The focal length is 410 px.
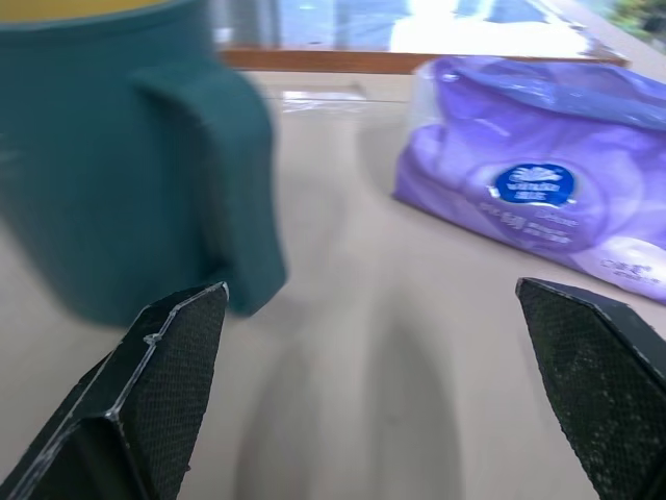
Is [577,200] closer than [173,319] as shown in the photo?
No

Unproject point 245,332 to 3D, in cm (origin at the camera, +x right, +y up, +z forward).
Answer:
(-2.7, -2.7, 13.6)

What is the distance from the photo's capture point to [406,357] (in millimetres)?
131

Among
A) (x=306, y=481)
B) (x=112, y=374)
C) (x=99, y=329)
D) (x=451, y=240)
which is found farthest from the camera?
(x=451, y=240)

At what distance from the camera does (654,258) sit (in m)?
0.144

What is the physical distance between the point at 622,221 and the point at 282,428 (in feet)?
0.446

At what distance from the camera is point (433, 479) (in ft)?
0.341

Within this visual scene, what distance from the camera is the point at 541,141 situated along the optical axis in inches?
6.18

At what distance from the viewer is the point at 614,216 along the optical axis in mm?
145

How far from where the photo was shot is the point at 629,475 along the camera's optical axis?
0.204 feet

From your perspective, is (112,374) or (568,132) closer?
(112,374)

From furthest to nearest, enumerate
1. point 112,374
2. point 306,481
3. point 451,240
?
point 451,240
point 306,481
point 112,374

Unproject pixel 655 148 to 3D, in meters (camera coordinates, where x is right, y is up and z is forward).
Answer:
(0.111, 0.035, 0.138)

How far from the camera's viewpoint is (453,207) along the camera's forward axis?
0.579 ft

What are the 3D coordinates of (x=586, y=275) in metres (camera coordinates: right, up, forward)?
(0.102, -0.010, 0.160)

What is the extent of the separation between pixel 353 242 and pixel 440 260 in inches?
1.46

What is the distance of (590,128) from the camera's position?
14.7cm

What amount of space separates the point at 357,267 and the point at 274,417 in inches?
2.69

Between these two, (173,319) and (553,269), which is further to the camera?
(553,269)

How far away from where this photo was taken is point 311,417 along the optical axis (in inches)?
4.56

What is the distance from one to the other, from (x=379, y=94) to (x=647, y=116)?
17.8 centimetres

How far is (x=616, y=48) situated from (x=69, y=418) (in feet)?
1.437
